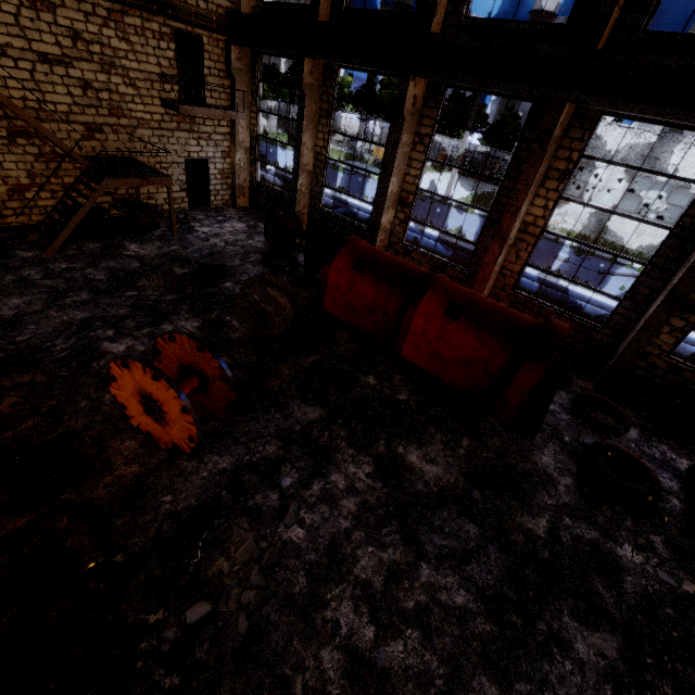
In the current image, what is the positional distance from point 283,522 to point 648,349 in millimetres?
10943

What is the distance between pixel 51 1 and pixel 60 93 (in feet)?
7.65

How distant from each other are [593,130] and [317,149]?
9.82m

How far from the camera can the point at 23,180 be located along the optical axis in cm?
1179

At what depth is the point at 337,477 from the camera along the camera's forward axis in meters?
6.56

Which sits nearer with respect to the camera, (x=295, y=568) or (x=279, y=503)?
(x=295, y=568)

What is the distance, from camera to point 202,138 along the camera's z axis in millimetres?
15531

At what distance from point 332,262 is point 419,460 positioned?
608 cm

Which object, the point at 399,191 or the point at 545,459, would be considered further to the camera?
the point at 399,191

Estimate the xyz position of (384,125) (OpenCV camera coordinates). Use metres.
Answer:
(4.84, -28.68, 44.88)

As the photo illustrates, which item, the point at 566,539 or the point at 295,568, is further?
the point at 566,539

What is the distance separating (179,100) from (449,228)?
17.1 metres

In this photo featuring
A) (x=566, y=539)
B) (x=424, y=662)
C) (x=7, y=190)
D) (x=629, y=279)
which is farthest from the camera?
(x=629, y=279)

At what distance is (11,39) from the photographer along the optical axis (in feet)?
33.3

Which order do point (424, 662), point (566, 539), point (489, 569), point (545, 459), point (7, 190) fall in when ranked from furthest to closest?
point (7, 190) → point (545, 459) → point (566, 539) → point (489, 569) → point (424, 662)

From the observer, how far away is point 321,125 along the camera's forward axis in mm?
14039

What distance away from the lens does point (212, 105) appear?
14969 mm

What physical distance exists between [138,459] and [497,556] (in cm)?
633

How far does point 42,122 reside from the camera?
452 inches

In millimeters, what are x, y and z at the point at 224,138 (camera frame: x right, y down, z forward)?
(-5769, -9785, 16266)

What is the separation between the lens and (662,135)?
79.8 feet

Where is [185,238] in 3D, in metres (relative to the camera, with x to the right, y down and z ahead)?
(-6.47, -4.35, 13.85)

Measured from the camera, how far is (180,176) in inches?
615
